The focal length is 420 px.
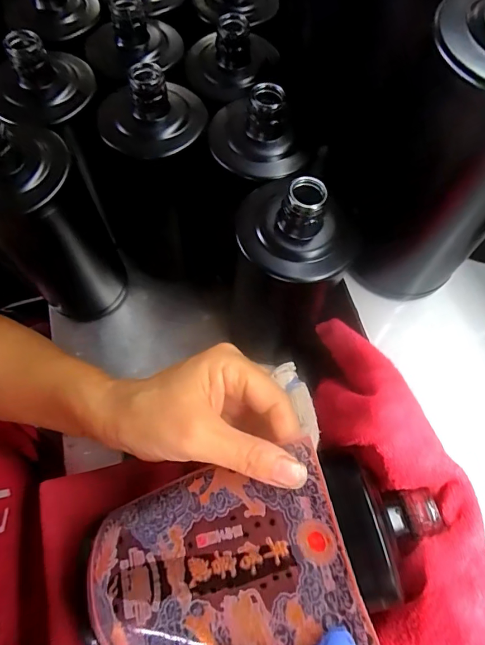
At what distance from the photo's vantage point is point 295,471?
21.1cm

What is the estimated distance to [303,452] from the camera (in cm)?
21.5

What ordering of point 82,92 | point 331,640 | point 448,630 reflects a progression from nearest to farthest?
point 331,640 → point 448,630 → point 82,92

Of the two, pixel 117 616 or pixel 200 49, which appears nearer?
pixel 117 616

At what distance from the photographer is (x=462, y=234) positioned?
0.246m

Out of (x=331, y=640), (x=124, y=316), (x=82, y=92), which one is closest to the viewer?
(x=331, y=640)

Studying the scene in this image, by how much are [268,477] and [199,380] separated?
60mm

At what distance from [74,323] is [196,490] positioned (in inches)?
9.59

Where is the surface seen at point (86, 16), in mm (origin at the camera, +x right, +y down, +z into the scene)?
(-133, -260, 345)

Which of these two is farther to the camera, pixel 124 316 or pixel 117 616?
pixel 124 316

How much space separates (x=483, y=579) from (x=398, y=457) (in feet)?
0.222

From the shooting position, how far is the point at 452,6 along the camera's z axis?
0.576ft

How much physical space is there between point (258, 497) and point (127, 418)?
0.266 feet

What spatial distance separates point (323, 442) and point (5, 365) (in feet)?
0.705

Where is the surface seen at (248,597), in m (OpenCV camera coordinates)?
(0.003, 0.135, 0.210)

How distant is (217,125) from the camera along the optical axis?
299 mm

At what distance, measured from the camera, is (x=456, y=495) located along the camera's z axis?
239 mm

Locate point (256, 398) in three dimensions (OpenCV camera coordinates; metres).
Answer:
(0.007, 0.041, 0.228)

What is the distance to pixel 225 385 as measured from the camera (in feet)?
0.754

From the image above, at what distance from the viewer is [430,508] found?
23.4cm

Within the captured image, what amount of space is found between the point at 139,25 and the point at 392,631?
1.403 ft

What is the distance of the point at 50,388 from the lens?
25.9cm
